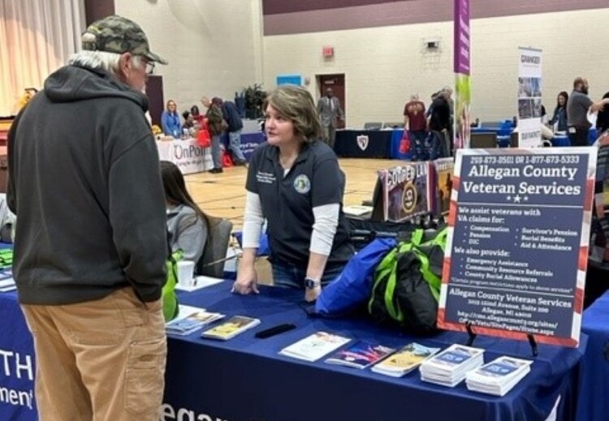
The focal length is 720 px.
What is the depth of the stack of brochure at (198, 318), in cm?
216.8
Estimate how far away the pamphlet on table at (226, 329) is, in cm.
209.2
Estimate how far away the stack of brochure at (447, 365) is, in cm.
166.2
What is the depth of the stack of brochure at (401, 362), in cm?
176.8
